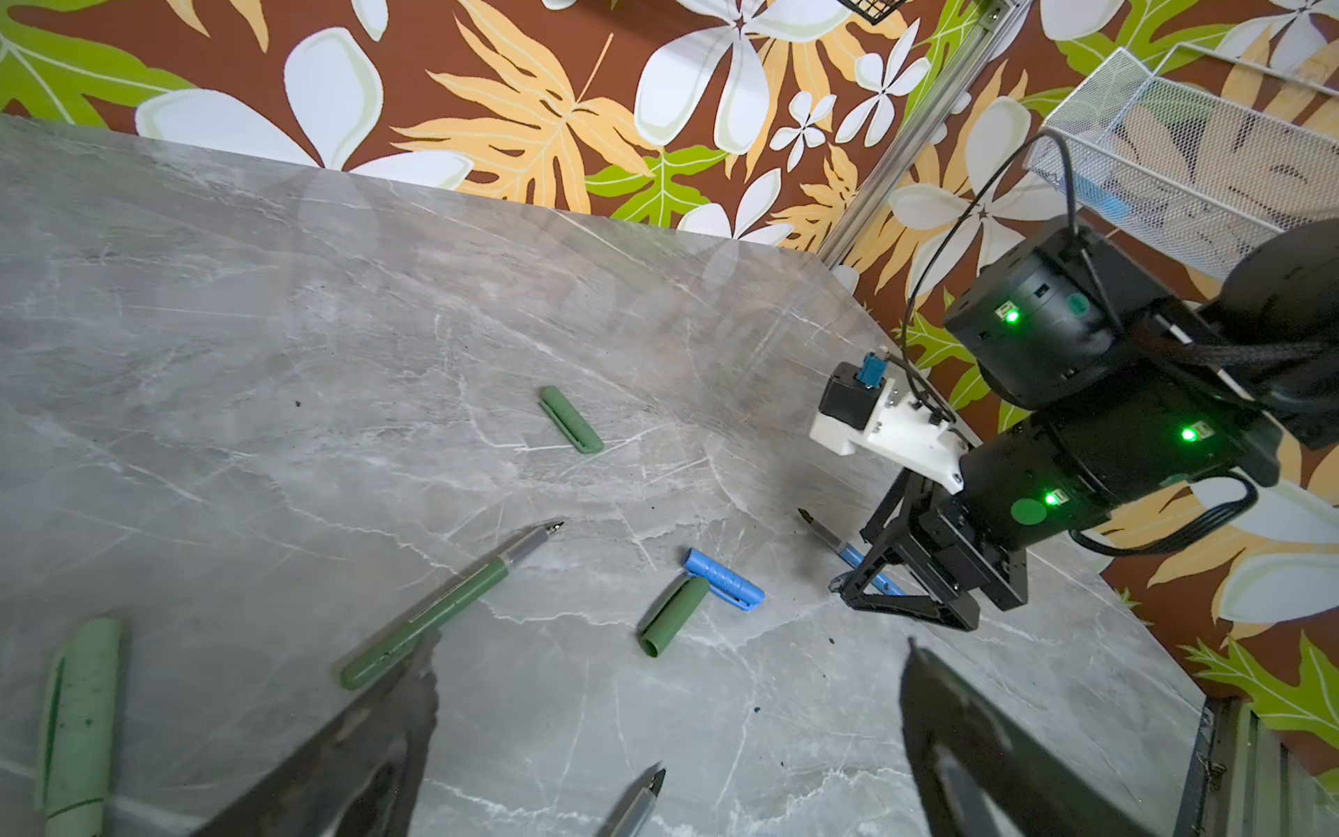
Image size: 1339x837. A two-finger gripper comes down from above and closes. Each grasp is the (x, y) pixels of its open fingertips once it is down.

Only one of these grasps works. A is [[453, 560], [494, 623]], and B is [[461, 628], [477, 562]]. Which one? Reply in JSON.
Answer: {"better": "A", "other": "slips"}

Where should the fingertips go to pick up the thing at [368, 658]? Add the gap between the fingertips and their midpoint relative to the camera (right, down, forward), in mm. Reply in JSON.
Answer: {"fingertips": [[451, 568], [487, 620]], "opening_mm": 33, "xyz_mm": [-103, 88, 244]}

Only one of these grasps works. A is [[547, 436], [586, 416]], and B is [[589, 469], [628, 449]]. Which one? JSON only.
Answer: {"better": "A", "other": "slips"}

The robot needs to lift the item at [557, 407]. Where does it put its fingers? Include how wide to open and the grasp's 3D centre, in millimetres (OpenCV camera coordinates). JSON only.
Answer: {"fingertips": [[534, 379], [607, 473]], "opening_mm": 89, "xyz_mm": [-71, 8, 342]}

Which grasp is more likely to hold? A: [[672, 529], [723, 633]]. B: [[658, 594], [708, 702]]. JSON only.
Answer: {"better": "A", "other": "slips"}

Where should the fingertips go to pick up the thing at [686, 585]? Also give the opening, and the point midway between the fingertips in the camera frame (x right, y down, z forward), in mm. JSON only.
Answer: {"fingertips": [[670, 538], [713, 631]], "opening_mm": 61, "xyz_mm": [16, 103, 306]}

